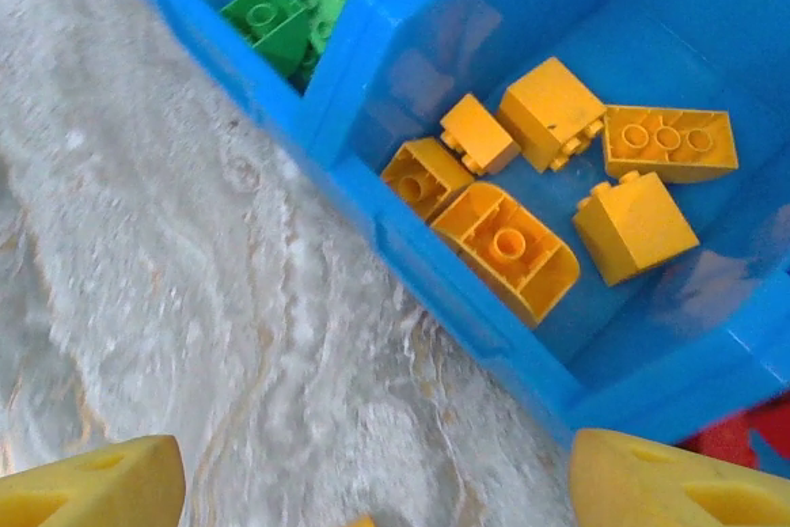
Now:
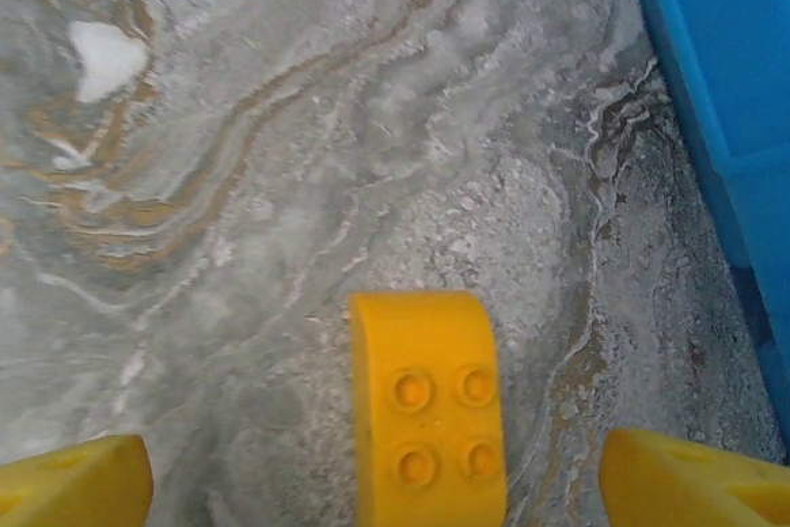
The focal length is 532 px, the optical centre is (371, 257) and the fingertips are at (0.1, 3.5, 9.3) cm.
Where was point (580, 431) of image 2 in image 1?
out of view
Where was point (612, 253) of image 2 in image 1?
[457, 428]
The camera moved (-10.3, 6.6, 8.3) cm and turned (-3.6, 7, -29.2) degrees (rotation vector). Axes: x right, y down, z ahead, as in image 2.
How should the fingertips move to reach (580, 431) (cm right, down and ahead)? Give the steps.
Match in image 1: out of view, so can't triangulate
Estimated depth: about 14.9 cm
Right of the camera = (x - centre x) * depth / focal length = (580 - 371) * 14.9 / 532 = 5.9 cm
Down from the camera = (y - centre y) * depth / focal length = (431 - 257) * 14.9 / 532 = 4.9 cm
From the fingertips = (right, down, depth) - fingertips = (5.9, 4.9, 14.9) - (0.1, 3.5, 9.3) = (5.8, 1.4, 5.6) cm
Between the fingers? no
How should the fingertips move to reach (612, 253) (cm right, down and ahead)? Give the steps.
Match in image 1: (457, 428)
Lens distortion: small
Corrected for the turn = (457, 428) rotated by (3.6, -7, 29.2) degrees = (309, 396)
Disparity in x = 309 - 612 = -303 px
Pixels from centre = 309 - 371 = -62 px
Depth = (focal length * move right - pixels from centre * move ahead) / disparity = (532 * (-10.3) - (-62) * 8.3) / (-303) = (-5479.6 - (-514.6)) / (-303) = -4965 / (-303) = 16.4 cm
Right of the camera = (x - centre x) * depth / focal length = (612 - 371) * 16.4 / 532 = 7.4 cm
Down from the camera = (y - centre y) * depth / focal length = (253 - 257) * 16.4 / 532 = -0.1 cm
From the fingertips = (right, down, depth) - fingertips = (7.4, -0.1, 16.4) - (0.1, 3.5, 9.3) = (7.3, -3.6, 7.1) cm
Between the fingers? no
